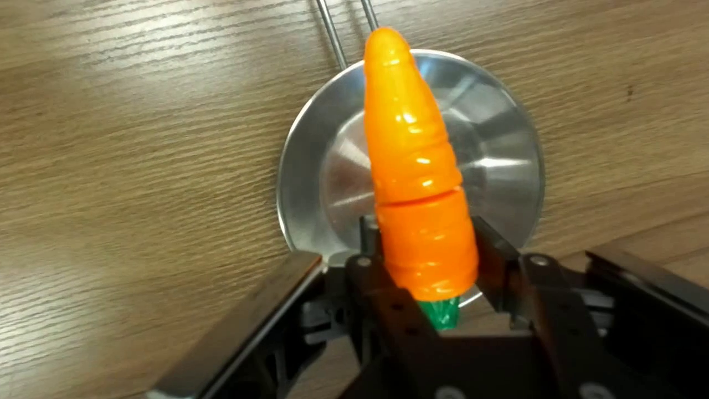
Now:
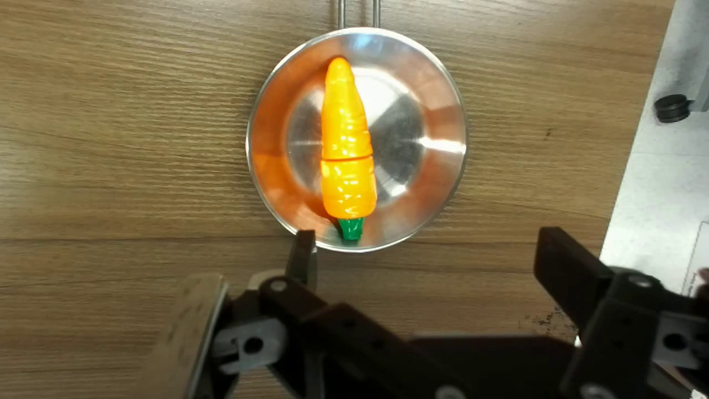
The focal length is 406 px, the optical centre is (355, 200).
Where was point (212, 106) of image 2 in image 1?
[236, 203]
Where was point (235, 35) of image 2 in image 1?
[234, 119]
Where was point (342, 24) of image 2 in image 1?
[343, 63]
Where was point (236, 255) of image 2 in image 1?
hidden
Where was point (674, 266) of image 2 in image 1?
out of view
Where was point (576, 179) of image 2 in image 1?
[687, 132]
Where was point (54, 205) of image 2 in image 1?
[111, 363]
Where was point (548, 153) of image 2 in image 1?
[638, 114]
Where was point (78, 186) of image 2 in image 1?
[128, 335]
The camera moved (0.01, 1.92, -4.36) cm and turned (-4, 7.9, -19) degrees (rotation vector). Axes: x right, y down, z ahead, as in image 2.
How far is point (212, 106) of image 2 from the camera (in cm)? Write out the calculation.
Match in image 1: (236, 203)
Lens distortion: small
Without the rotation = (236, 203) rotated by (4, -7.9, 19) degrees = (183, 124)
Disparity in x = 183 − 212 = -29 px
Pixels from centre = 183 − 355 = -172 px
Depth = (focal length × move right − pixels from centre × move ahead) ÷ disparity = (406 × 0.01 − (-172) × (-4.36)) ÷ (-29) = (4.06 − 749.92) ÷ (-29) = -745.86 ÷ (-29) = 25.7 cm
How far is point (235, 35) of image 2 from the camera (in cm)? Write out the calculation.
Match in image 1: (234, 119)
Lens distortion: small
Without the rotation = (234, 119) rotated by (4, -7.9, 19) degrees = (209, 38)
Disparity in x = 209 − 235 = -26 px
Pixels from centre = 209 − 355 = -146 px
Depth = (focal length × move right − pixels from centre × move ahead) ÷ disparity = (406 × 0.01 − (-146) × (-4.36)) ÷ (-26) = (4.06 − 636.56) ÷ (-26) = -632.5 ÷ (-26) = 24.3 cm
